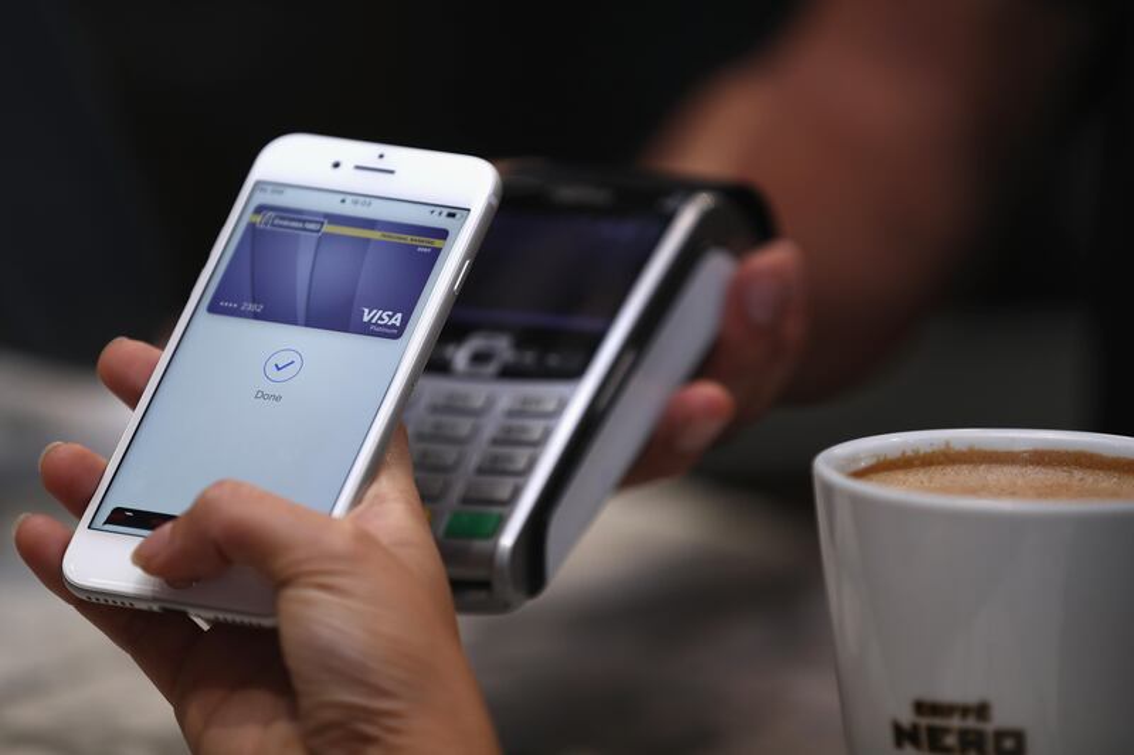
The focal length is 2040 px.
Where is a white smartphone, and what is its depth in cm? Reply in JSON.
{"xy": [288, 352], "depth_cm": 54.0}
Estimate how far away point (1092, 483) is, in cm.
48.9
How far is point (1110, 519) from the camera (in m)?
0.453
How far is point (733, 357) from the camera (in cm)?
72.8
